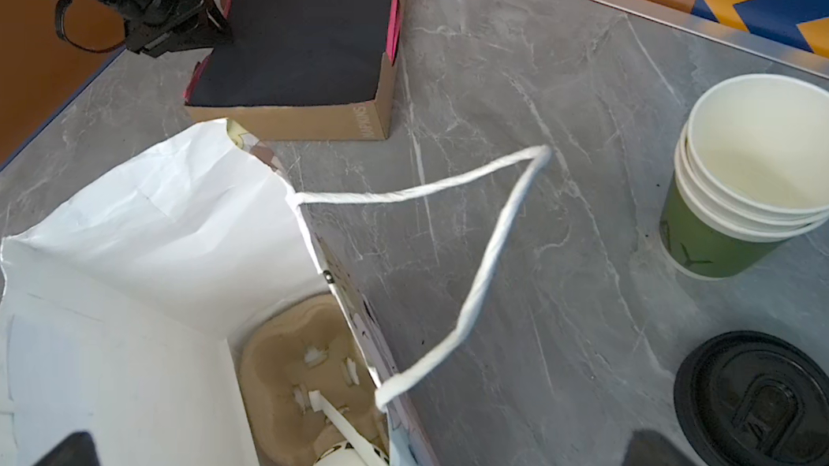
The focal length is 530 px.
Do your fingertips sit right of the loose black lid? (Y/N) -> N
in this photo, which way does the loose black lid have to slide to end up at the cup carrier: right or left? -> left
